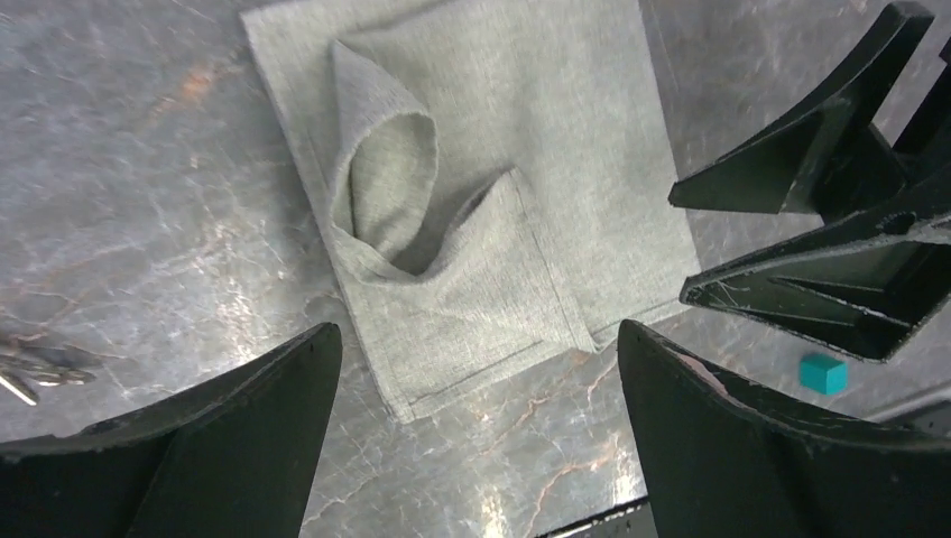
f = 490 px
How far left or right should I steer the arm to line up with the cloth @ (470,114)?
0.2 inches left

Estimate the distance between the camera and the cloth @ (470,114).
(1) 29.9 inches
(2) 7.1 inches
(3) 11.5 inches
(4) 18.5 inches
(3) 11.5 inches

